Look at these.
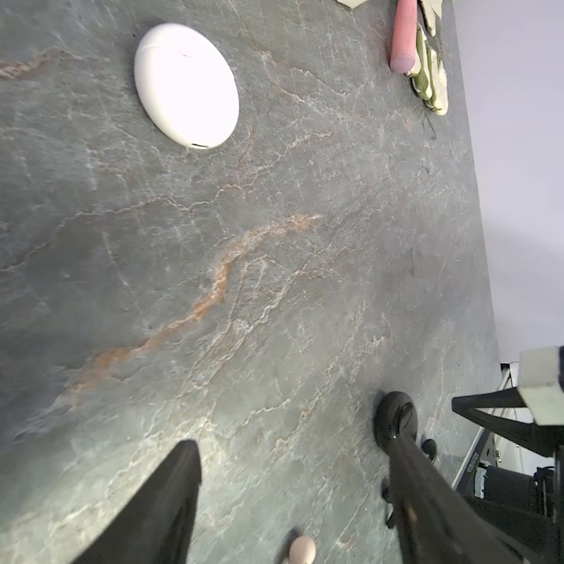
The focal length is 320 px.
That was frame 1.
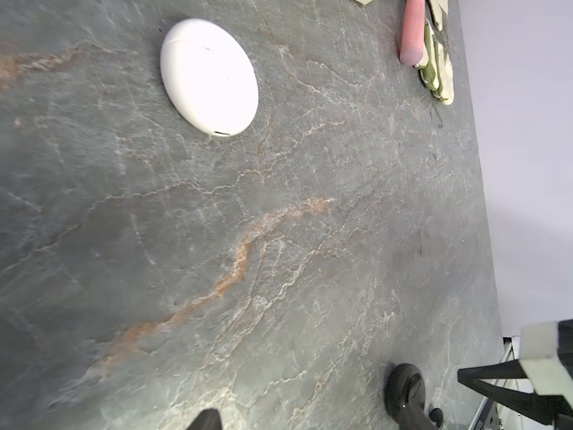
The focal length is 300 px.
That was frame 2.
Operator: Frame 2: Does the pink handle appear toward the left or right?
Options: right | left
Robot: right
